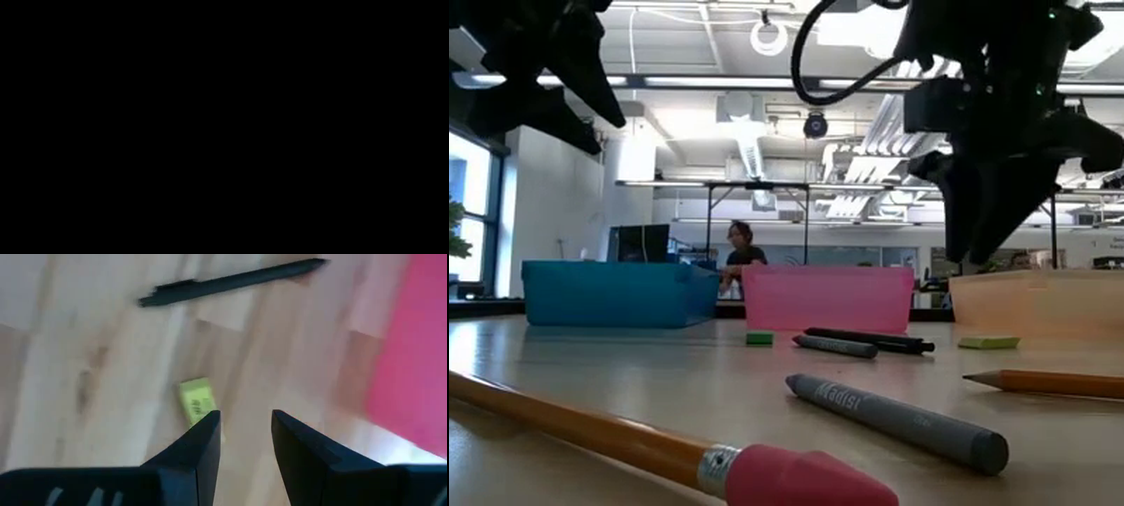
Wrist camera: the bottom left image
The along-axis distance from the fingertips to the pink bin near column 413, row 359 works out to 3.9 inches.
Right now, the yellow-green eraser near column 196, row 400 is 2.6 inches from the gripper tips.
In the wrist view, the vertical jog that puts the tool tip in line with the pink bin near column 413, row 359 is 0.1 inches up.
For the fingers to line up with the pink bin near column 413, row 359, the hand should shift 6.1 inches right.
